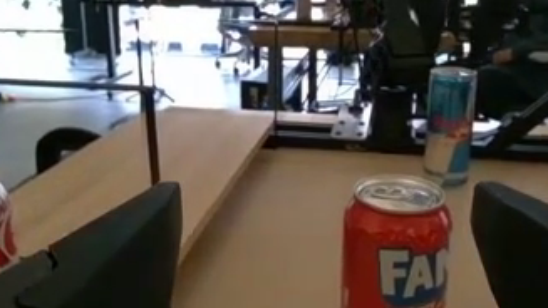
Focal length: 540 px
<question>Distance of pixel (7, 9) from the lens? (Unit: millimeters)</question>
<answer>Close to 4331 millimeters.</answer>
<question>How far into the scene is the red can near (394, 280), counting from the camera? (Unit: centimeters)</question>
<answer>Its depth is about 31.8 centimeters.</answer>
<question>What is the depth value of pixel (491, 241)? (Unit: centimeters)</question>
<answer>Approximately 9.9 centimeters.</answer>
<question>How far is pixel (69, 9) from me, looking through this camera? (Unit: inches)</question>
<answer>About 168.1 inches.</answer>
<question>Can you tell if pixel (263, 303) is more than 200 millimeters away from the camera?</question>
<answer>yep</answer>
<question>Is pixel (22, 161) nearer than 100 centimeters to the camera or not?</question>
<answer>nope</answer>
